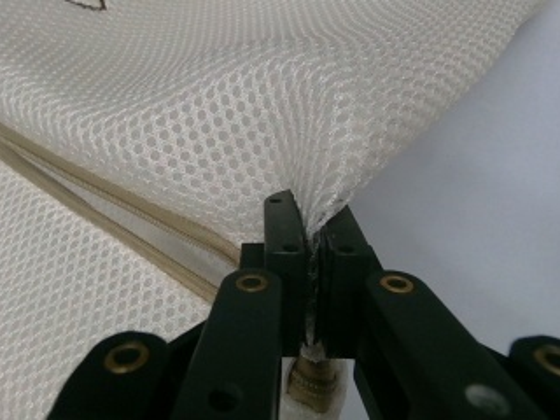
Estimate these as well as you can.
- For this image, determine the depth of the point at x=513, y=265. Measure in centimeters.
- 16.9 cm
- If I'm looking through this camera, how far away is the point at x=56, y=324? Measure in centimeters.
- 12.4 cm
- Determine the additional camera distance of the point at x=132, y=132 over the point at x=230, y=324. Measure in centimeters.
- 5.7 cm
